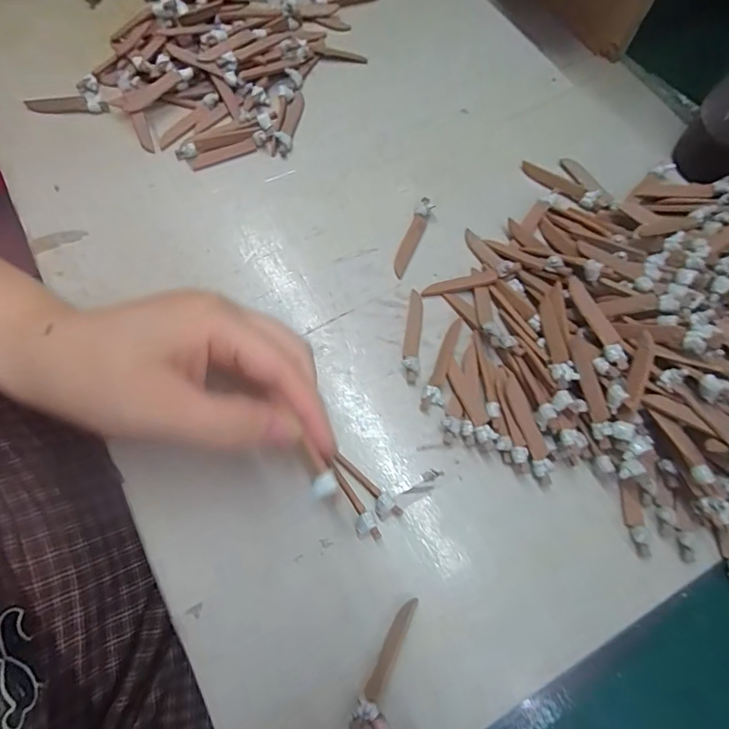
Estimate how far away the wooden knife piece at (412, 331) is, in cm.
26.6
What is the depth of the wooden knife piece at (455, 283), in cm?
27.6
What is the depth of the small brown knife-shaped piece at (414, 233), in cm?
28.8
